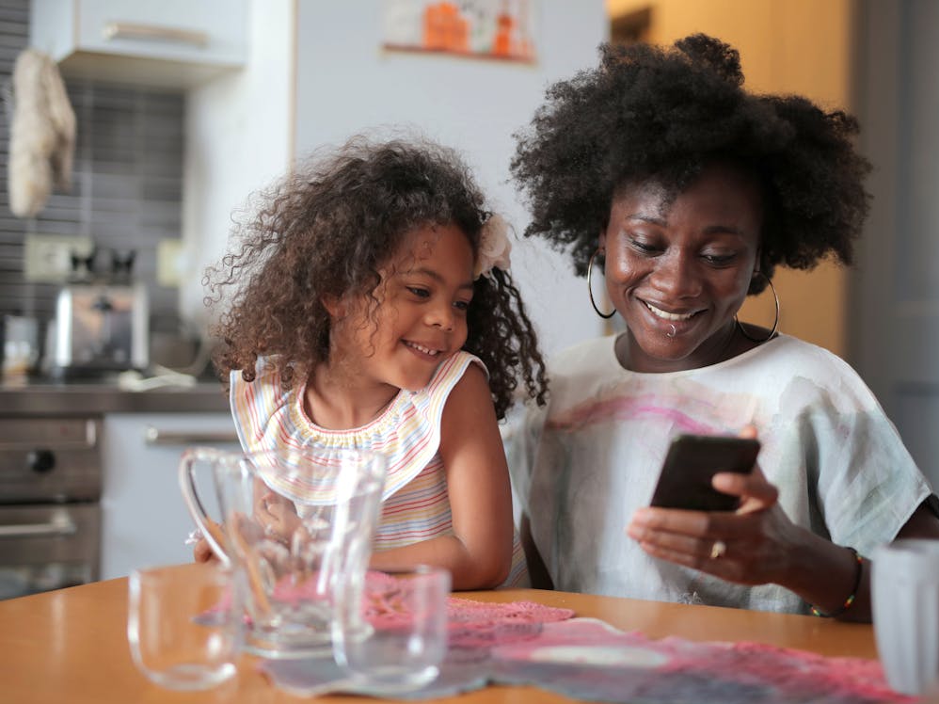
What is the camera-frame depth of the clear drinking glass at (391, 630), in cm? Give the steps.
Edge pixels: (393, 572), (392, 690)
Real size across the line of sight ≈ 8.1 cm
Size in the image = √((393 − 392)² + (690 − 572)²) = 118 px
Focal length ≈ 1160 px
Distance from the camera = focal length × real size ÷ size in the image = 1160 × 8.1 ÷ 118 = 79.6 cm
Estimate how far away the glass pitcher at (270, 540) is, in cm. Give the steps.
Edge pixels: (279, 450), (279, 657)
Real size across the line of sight ≈ 15.7 cm
Size in the image = 657 − 450 = 207 px
Distance from the camera = focal length × real size ÷ size in the image = 1160 × 15.7 ÷ 207 = 88.0 cm
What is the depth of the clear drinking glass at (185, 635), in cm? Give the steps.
Edge pixels: (190, 563), (190, 691)
Real size across the line of sight ≈ 8.6 cm
Size in the image = 691 − 563 = 128 px
Distance from the camera = focal length × real size ÷ size in the image = 1160 × 8.6 ÷ 128 = 77.9 cm
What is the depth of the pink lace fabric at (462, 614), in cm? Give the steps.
Edge pixels: (367, 574), (573, 617)
Real size across the line of sight ≈ 17.2 cm
Size in the image = √((573 − 367)² + (617 − 574)²) = 210 px
Distance from the camera = focal length × real size ÷ size in the image = 1160 × 17.2 ÷ 210 = 95.0 cm
